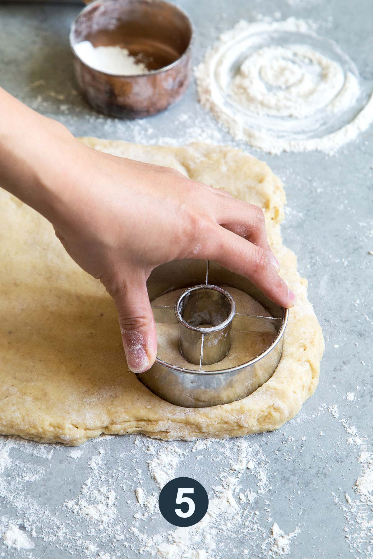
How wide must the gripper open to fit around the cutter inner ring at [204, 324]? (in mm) I'd say 30 millimeters.
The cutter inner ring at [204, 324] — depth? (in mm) Estimated at 483 millimeters.
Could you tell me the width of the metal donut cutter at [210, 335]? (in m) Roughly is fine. My estimate is 0.09 meters.
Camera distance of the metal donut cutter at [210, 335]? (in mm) 438 millimeters from the camera.
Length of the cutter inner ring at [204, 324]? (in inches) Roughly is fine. Somewhere around 2 inches.
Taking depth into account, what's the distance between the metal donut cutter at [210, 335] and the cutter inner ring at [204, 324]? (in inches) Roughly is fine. ~2 inches
